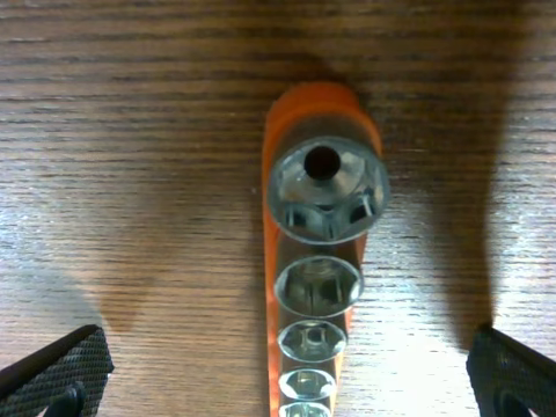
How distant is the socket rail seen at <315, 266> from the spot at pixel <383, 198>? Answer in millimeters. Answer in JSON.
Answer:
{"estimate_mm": 15}
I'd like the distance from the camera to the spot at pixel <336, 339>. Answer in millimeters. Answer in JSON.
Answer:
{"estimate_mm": 65}
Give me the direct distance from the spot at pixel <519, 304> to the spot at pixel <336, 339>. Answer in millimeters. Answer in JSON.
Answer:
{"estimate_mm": 52}
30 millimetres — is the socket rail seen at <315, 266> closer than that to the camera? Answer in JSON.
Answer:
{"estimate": false}
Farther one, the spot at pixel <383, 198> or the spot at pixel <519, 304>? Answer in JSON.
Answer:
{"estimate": "spot at pixel <519, 304>"}
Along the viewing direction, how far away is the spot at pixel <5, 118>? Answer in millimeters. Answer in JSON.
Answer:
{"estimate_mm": 68}
